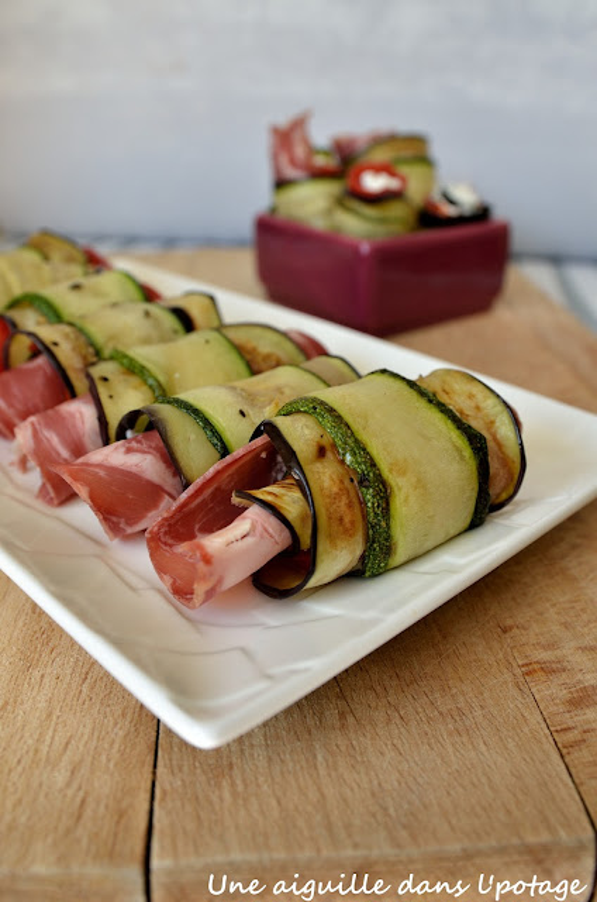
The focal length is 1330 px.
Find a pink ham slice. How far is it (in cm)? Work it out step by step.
Pixel: (217, 529)
Opposite edges: (172, 595), (273, 447)
Apparent size = √((273 - 172)² + (595 - 447)²) = 179 px
Real size ≈ 4.2 cm
Depth = focal length × real size / apparent size = 1330 × 4.2 / 179 = 31.2 cm
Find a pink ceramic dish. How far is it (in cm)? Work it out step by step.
Pixel: (383, 274)
Opposite edges: (259, 271), (501, 274)
Apparent size = √((501 - 259)² + (274 - 271)²) = 242 px
Real size ≈ 9.8 cm
Depth = focal length × real size / apparent size = 1330 × 9.8 / 242 = 53.9 cm
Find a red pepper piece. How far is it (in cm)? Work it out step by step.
Pixel: (375, 181)
Opposite edges: (347, 178), (406, 183)
Apparent size = √((406 - 347)² + (183 - 178)²) = 59 px
Real size ≈ 2.3 cm
Depth = focal length × real size / apparent size = 1330 × 2.3 / 59 = 51.8 cm
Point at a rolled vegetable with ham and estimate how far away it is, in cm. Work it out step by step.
Pixel: (341, 489)
Opposite edges: (152, 560), (516, 422)
Apparent size = √((516 - 152)² + (560 - 422)²) = 389 px
Real size ≈ 9.2 cm
Depth = focal length × real size / apparent size = 1330 × 9.2 / 389 = 31.5 cm
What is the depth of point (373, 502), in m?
0.310
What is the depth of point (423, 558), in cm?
32.1
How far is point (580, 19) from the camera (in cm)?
73.0
